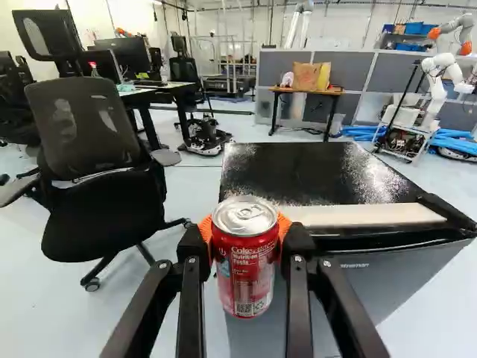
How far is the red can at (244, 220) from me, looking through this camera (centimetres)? 15 cm
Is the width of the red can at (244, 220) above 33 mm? Yep
